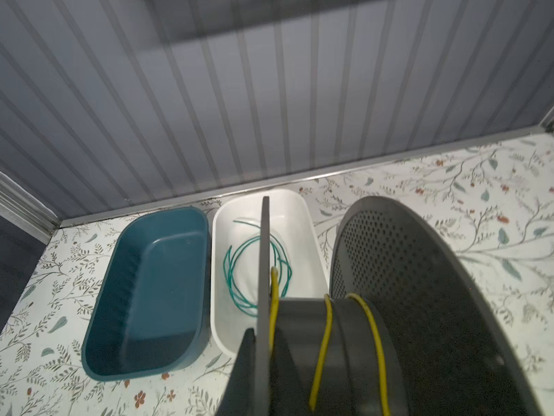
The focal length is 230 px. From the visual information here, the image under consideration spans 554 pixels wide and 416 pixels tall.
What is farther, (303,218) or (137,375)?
(303,218)

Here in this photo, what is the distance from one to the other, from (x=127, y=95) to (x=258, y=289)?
444 millimetres

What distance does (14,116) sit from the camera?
0.374 meters

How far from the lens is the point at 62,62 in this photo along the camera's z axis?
0.333 metres

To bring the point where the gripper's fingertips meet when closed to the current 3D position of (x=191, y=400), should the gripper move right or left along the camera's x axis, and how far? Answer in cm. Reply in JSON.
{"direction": "left", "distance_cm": 10.8}

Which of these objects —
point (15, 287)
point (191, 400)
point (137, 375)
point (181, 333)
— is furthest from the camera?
point (15, 287)

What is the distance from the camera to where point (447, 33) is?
0.398 meters

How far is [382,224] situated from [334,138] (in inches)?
16.73

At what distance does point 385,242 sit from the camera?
118mm

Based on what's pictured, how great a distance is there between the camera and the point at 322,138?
510 millimetres

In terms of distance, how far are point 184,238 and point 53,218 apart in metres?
0.379

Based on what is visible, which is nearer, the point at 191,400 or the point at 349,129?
the point at 191,400

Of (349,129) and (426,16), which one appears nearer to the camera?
(426,16)

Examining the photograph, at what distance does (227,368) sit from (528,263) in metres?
0.465

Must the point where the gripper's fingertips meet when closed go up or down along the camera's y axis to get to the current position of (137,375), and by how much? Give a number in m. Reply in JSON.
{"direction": "down", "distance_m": 0.137}

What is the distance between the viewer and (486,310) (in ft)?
0.224

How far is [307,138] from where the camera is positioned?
50.4 centimetres

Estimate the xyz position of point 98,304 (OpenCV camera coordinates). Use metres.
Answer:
(-0.262, 0.132, 0.325)

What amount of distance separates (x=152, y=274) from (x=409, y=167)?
554 mm

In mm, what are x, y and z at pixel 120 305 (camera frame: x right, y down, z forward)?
(-255, 148, 362)

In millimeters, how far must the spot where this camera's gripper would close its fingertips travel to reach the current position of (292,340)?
22

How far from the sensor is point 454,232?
0.414 meters

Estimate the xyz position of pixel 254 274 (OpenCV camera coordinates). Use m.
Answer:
(-0.039, 0.105, 0.396)

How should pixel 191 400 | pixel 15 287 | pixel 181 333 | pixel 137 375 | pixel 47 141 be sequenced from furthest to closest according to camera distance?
pixel 15 287
pixel 47 141
pixel 181 333
pixel 191 400
pixel 137 375

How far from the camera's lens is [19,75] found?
33.5cm

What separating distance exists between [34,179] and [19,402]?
38.4 centimetres

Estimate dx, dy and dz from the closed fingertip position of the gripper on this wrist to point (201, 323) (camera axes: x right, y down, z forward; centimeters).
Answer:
(-9.3, 9.0, 20.5)
